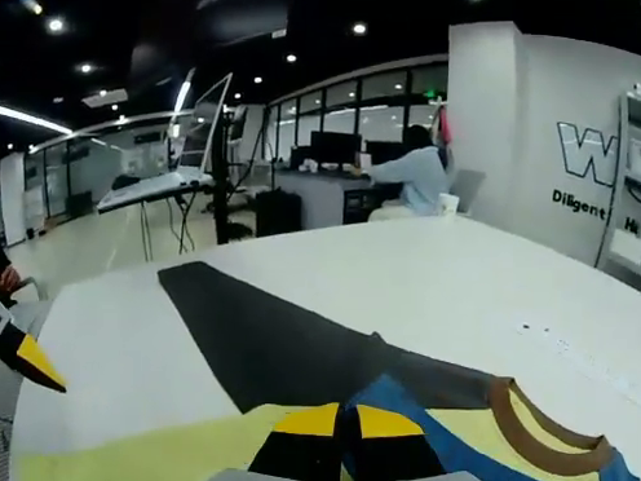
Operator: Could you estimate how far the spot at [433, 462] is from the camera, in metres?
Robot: 0.052 metres.
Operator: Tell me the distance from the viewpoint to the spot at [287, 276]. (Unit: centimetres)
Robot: 39.8 centimetres.
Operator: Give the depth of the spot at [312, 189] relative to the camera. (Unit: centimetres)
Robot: 240.4 centimetres.
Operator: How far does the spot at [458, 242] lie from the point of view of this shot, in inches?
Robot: 23.9 inches.
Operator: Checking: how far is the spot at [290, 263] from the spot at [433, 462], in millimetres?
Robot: 401 millimetres.
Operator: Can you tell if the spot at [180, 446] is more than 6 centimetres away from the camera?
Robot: Yep.
